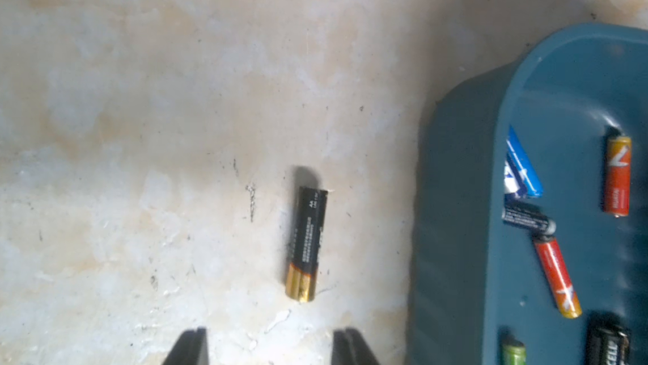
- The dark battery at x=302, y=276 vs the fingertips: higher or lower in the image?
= higher
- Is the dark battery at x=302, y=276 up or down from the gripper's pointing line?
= down
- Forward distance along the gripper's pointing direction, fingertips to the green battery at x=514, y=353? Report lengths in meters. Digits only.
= 0.067
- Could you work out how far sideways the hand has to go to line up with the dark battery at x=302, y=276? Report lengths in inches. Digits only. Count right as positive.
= 0.4
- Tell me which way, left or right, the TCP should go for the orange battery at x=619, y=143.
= right
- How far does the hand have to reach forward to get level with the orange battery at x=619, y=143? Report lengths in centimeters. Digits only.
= 13.1
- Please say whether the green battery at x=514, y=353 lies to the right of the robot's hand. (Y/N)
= Y
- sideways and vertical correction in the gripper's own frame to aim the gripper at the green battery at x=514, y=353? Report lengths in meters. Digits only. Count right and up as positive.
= 0.124, -0.100
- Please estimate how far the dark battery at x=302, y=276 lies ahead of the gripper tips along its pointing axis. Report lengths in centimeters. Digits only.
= 6.6
